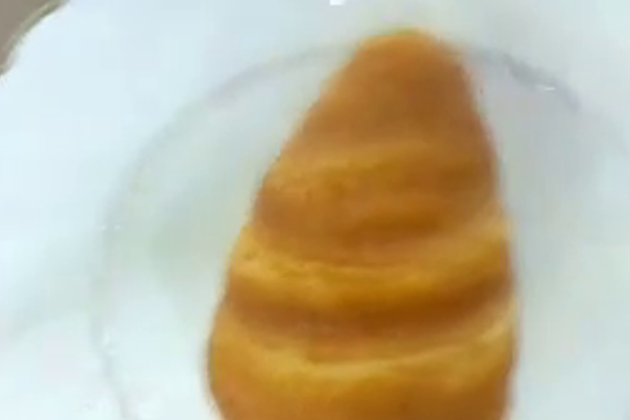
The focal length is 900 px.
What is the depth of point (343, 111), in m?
0.173
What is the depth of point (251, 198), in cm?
20.0
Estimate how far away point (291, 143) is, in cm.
18.6
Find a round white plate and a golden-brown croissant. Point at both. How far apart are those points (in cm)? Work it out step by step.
Round white plate: pixel (26, 346), depth ~ 22.6 cm
Golden-brown croissant: pixel (368, 306), depth ~ 17.0 cm
Difference across the image ~ 7.8 cm
Depth difference = 22.6 - 17.0 = 5.6 cm
Straight-line distance = sqrt(difference across the image**2 + depth difference**2) = sqrt(7.8**2 + 5.6**2) = 9.6 cm
